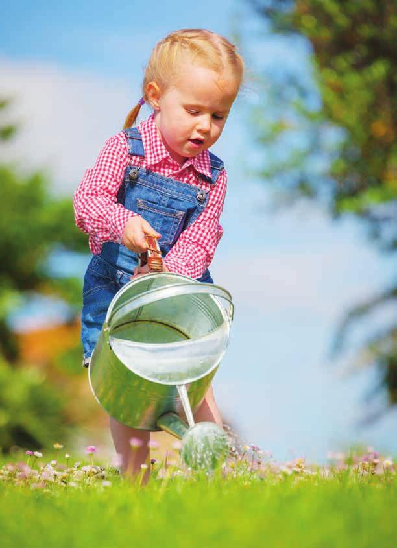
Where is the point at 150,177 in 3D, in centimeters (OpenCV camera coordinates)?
(-20, -41, 608)

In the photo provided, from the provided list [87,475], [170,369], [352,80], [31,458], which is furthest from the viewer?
[352,80]

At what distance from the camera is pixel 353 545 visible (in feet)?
10.5

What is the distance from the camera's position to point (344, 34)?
52.5 feet

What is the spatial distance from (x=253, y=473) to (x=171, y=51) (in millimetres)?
1751

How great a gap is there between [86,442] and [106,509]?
41.7 ft

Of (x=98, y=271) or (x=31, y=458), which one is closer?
(x=98, y=271)

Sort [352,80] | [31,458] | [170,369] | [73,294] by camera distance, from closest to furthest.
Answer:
[170,369], [31,458], [352,80], [73,294]

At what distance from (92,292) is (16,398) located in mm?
10176

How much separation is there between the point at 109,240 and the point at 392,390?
9797 millimetres

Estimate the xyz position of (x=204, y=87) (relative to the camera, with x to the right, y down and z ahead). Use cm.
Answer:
(2, -73, 566)

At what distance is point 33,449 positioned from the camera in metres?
16.2

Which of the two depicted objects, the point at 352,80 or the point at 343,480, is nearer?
the point at 343,480

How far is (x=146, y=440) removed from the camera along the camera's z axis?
19.7ft

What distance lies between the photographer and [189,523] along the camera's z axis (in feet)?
11.2

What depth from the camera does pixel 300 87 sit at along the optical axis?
51.9ft

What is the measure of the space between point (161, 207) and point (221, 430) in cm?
176

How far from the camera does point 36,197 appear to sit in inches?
749

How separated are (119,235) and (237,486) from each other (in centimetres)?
133

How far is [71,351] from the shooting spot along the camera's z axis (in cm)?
1744

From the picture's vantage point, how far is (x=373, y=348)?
14.9m

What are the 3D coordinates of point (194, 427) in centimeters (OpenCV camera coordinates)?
(-1, 46, 433)
